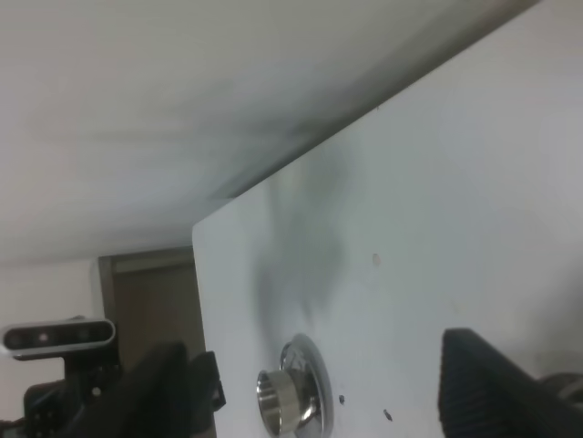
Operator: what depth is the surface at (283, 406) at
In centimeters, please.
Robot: 46.2 centimeters.
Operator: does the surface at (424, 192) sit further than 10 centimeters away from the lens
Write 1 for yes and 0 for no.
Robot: 1
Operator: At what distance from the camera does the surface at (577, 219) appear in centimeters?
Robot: 23.6 centimeters.
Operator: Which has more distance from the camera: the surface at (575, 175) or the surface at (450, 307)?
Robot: The surface at (450, 307).
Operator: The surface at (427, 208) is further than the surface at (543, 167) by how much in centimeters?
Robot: 8.0 centimeters.
